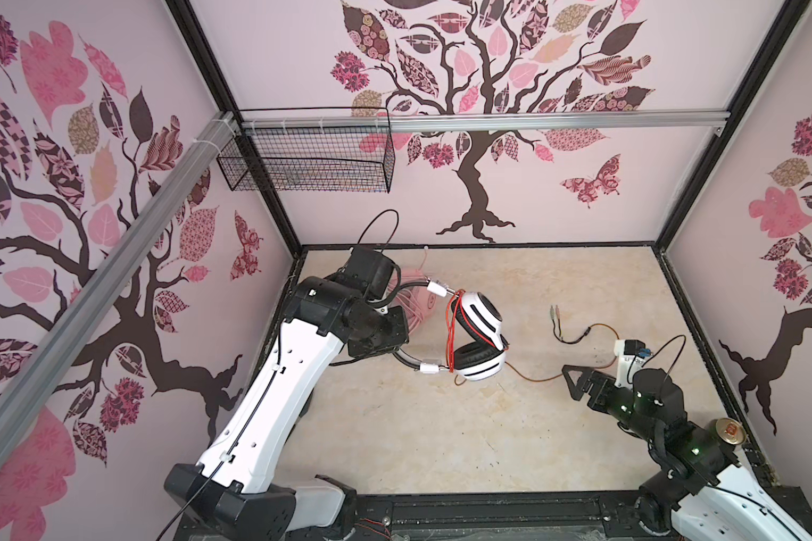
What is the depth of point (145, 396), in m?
0.69
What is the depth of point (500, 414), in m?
0.89
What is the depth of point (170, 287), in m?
0.74
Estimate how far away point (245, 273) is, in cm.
99.6
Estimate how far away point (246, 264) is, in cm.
100.4
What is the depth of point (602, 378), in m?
0.69
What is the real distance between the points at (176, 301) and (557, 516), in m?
0.87
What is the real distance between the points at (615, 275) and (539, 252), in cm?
23.6
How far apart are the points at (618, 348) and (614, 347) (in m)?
0.007
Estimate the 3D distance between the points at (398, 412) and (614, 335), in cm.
59.2
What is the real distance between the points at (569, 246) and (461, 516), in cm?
83.9
